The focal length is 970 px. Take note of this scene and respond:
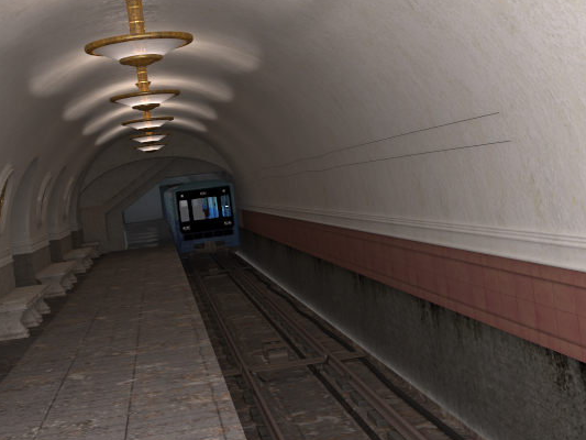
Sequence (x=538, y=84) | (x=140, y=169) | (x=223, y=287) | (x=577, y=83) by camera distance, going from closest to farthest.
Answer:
(x=577, y=83) → (x=538, y=84) → (x=223, y=287) → (x=140, y=169)

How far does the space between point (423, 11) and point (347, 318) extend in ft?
32.3

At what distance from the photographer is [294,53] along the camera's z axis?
11835 millimetres

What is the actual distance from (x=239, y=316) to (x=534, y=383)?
14302 millimetres

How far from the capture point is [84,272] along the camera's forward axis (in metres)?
26.2

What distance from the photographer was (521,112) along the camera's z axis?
7200 millimetres

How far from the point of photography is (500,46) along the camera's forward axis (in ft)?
22.5

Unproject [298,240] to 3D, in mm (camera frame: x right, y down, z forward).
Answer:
(114, 432, 20886)

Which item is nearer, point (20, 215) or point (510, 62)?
point (510, 62)

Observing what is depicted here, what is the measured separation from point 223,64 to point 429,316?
5.67m

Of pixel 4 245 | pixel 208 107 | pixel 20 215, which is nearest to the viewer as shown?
pixel 4 245

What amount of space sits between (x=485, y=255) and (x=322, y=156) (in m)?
6.97

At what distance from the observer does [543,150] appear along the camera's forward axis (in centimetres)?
710

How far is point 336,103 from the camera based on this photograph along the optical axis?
41.0ft

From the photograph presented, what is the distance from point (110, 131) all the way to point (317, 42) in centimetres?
1749

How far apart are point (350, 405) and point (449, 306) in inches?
103

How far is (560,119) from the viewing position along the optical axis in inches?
261

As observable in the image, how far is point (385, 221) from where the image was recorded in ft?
41.1

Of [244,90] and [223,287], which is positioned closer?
[244,90]

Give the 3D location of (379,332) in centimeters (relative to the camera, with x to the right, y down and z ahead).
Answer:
(127, 165, 1441)

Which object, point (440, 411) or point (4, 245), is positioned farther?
point (4, 245)

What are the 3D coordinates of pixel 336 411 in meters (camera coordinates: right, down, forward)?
(0.55, 2.42, 12.43)

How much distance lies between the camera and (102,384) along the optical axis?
9.98 meters
